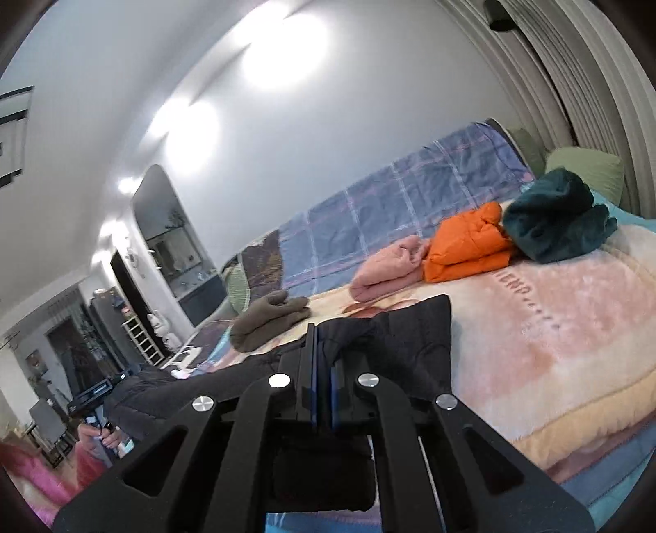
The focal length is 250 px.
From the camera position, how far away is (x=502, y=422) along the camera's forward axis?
0.18 meters

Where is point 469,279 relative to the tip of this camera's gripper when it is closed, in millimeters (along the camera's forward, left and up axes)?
(347, -312, 10)

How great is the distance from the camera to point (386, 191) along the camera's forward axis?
132.0cm

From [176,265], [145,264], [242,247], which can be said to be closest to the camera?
[242,247]

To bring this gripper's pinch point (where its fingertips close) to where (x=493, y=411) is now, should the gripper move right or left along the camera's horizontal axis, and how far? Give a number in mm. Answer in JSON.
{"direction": "right", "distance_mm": 195}

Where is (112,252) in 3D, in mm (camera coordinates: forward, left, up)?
(3116, 3548, 247)

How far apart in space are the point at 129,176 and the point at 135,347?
2805 mm

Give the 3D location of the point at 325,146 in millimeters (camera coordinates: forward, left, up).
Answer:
(1524, -15, 793)

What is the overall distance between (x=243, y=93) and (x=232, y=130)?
322 mm

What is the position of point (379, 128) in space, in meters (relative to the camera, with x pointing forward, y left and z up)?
(1.370, -0.351, 0.863)

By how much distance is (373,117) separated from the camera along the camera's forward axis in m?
1.36

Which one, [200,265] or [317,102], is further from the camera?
[200,265]

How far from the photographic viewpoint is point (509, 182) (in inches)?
35.98

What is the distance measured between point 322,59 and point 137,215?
3029mm

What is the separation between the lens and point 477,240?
45.6 cm

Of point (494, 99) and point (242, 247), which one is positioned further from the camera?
point (242, 247)

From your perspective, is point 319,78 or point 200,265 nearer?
point 319,78

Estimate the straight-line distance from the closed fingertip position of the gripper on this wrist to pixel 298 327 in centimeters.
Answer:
69.6

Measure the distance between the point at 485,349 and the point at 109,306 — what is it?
4.92 meters

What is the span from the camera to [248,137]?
1.68m

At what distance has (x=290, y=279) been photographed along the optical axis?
5.031 feet

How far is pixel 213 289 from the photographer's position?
342.2cm

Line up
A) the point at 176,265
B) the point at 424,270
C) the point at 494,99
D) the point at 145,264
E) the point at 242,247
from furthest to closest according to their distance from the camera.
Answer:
the point at 176,265 → the point at 145,264 → the point at 242,247 → the point at 494,99 → the point at 424,270

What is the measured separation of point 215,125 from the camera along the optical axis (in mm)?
1726

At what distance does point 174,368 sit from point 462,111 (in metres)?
2.16

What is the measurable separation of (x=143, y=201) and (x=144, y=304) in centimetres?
155.8

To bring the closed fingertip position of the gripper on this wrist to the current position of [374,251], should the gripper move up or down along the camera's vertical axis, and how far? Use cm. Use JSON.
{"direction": "up", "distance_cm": 11.9}
